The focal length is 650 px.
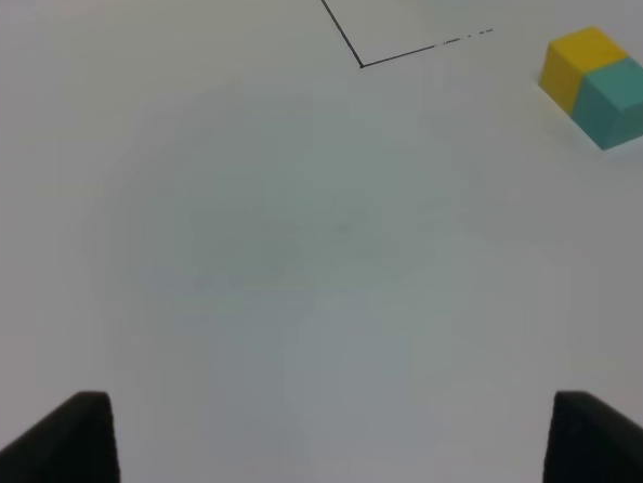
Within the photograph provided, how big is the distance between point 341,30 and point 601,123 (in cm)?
21.3

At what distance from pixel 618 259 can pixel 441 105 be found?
16.5cm

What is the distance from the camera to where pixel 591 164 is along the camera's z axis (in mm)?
444

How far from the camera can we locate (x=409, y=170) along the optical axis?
44.2 centimetres

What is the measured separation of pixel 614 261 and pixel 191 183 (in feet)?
0.887

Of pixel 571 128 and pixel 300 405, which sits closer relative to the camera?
pixel 300 405

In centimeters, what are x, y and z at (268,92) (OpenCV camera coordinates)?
(-3.9, -11.1, 49.2)

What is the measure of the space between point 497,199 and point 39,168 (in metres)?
0.308

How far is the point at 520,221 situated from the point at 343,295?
4.88 inches

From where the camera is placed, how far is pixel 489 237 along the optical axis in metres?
0.407

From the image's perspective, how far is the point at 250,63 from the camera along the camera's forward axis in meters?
0.512

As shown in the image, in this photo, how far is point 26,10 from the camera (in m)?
0.559

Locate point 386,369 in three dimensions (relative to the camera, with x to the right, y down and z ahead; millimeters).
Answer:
(35, 69, 354)

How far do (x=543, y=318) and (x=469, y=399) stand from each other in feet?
0.223

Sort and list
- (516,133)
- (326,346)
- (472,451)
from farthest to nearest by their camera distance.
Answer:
1. (516,133)
2. (326,346)
3. (472,451)

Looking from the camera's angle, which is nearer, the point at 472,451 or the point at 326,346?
the point at 472,451

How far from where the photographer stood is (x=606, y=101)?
0.431 m

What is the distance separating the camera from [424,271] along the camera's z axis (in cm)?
39.3

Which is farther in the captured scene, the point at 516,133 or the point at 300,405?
the point at 516,133

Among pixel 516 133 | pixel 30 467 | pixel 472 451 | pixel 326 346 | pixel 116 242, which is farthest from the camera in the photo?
pixel 516 133

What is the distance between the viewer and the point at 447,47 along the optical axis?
1.701 feet

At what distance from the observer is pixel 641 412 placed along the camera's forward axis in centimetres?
33.8

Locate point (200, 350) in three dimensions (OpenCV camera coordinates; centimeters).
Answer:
(-6.7, 6.1, 36.5)
